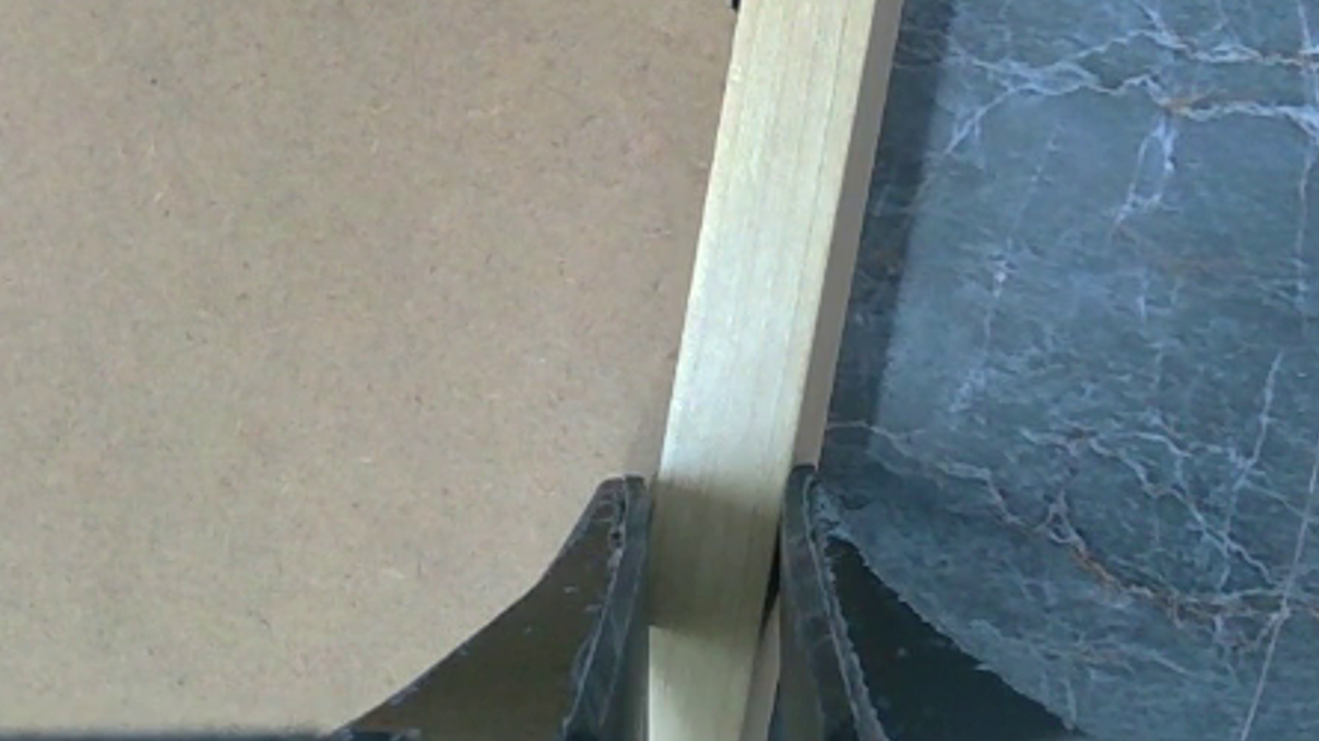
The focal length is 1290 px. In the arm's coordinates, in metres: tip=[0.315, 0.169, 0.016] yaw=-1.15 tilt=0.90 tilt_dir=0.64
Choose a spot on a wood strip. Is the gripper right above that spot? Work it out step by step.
Wood strip: pixel (709, 721)
Where the gripper would land: (720, 507)
Gap right in the image ≈ 0.000 m
Gap up in the image ≈ -0.025 m
Image right, in the arm's axes = (cos(yaw), sin(yaw)) = (cos(-1.15), sin(-1.15)) = (0.408, -0.913)
Image up, in the arm's axes = (-sin(yaw), cos(yaw)) = (0.913, 0.408)
Move = gap right * image right + gap up * image up = 0.000 * (0.408, -0.913) + (-0.025) * (0.913, 0.408) = (-0.023, -0.010) m
Target = tip + move = (0.315, 0.169) + (-0.023, -0.010) = (0.292, 0.159) m
Length of the move = sqrt((-0.023)^2 + (-0.010)^2) = 0.025 m
Lined up (within 0.02 m)? 0.025 >= 0.02, so no
